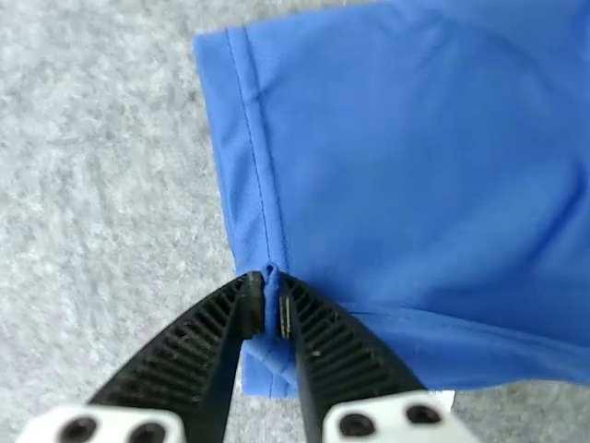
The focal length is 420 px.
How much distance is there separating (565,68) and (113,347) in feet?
0.646

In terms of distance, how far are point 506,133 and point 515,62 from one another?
0.023m

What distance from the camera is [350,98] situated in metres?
0.142

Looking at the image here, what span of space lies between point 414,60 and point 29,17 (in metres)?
0.140

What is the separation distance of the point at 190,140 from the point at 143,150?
19mm

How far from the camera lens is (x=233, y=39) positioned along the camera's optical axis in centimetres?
14.4

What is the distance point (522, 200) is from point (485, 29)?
0.189 ft

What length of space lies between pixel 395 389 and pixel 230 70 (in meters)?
0.110

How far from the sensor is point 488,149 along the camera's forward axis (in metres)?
0.142

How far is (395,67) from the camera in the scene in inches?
5.51

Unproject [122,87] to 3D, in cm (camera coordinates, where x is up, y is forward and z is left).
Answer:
(4.8, 15.6, 6.0)

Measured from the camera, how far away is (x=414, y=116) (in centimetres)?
14.1

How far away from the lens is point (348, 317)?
0.105 m

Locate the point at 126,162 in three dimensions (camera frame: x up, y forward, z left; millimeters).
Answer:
(21, 161, 60)

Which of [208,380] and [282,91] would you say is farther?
[282,91]

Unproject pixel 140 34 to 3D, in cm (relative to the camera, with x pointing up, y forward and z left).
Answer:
(6.6, 15.2, 5.2)

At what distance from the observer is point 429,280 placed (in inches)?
5.57

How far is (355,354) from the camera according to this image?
0.093 metres

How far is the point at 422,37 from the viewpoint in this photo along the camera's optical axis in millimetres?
139

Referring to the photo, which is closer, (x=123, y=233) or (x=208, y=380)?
(x=208, y=380)

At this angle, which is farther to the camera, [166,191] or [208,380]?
[166,191]
